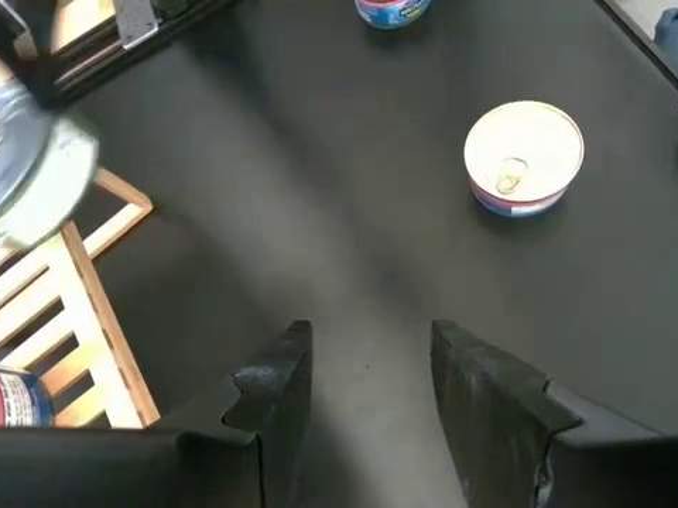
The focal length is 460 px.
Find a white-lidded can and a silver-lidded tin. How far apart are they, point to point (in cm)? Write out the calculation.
White-lidded can: at (523, 141), depth: about 34.7 cm
Silver-lidded tin: at (12, 161), depth: about 21.6 cm
Difference across the image: about 30.0 cm
Depth difference = 34.7 - 21.6 = 13.1 cm
Total distance = sqrt(difference across the image^2 + depth difference^2) = sqrt(30.0^2 + 13.1^2) = 32.7 cm
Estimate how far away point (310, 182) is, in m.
0.445
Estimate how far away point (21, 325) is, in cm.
27.9
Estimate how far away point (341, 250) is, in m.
0.416
